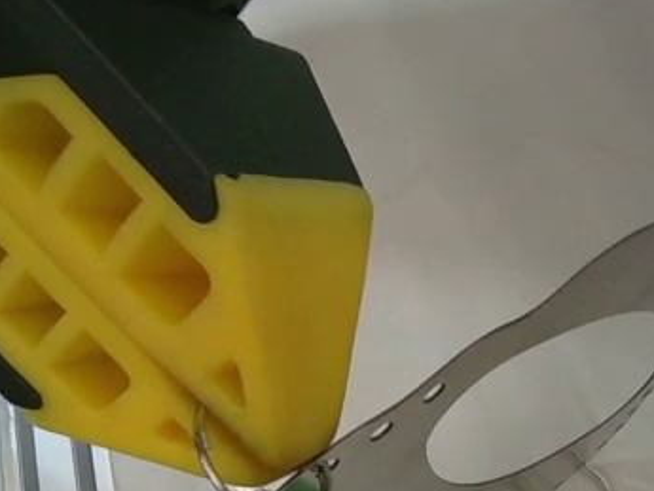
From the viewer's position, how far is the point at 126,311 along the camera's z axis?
92 millimetres

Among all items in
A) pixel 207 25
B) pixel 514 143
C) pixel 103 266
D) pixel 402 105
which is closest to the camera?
pixel 103 266

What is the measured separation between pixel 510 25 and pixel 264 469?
0.893ft

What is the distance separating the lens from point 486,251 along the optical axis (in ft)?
0.937

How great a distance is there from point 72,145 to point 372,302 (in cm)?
21.3

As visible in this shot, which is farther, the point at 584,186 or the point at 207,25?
the point at 584,186

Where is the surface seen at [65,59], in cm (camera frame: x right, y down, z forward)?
(-3.0, -2.1, 8.4)

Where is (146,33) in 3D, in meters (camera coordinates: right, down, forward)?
(-0.023, -0.027, 0.095)

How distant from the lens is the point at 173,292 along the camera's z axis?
93 millimetres

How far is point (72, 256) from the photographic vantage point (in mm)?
91

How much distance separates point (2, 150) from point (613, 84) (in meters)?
0.258

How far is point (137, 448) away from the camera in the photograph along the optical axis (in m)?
0.098

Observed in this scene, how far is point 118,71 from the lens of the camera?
8.3cm

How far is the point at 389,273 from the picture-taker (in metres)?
0.295

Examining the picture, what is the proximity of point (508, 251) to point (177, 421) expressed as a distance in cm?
20.6

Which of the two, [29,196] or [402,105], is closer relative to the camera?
[29,196]

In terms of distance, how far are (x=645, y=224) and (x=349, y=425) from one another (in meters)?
0.123

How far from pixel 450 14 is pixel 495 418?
0.581 feet

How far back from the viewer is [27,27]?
3.30 inches

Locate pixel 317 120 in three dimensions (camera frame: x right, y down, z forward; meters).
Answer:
(-0.002, -0.019, 0.115)

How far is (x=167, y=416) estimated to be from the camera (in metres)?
0.095

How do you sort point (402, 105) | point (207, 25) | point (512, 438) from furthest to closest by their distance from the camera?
point (402, 105) > point (512, 438) > point (207, 25)

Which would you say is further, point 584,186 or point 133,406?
point 584,186
